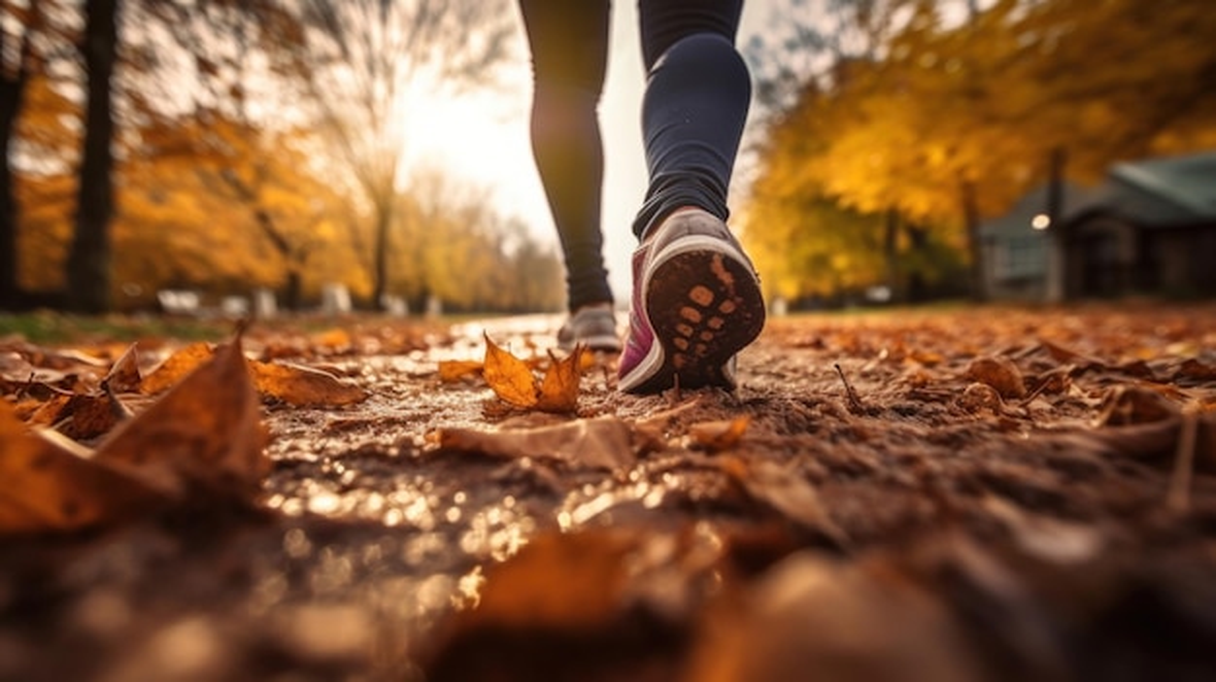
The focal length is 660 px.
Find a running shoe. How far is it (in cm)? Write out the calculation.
Pixel: (690, 306)
Opposite edges: (671, 387), (709, 214)
Apparent size = √((709 − 671)² + (387 − 214)²) = 177 px
Real size ≈ 18.1 cm
Distance = focal length × real size ÷ apparent size = 660 × 18.1 ÷ 177 = 67.5 cm
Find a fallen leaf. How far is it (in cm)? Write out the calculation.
Pixel: (552, 442)
Opposite edges: (436, 440), (632, 445)
Apparent size = √((632 − 436)² + (445 − 440)²) = 196 px
Real size ≈ 17.6 cm
Distance = focal length × real size ÷ apparent size = 660 × 17.6 ÷ 196 = 59.3 cm
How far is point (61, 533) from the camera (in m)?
0.521
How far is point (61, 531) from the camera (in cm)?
52.1
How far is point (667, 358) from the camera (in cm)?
69.3
